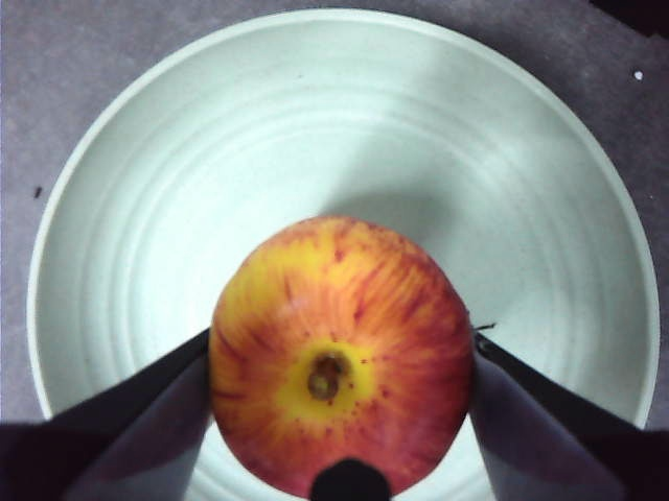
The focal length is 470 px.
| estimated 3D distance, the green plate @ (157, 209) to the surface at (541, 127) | 5 inches |
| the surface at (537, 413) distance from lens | 4 inches |
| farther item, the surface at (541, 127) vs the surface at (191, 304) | the surface at (191, 304) |
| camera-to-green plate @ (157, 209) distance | 7 inches |
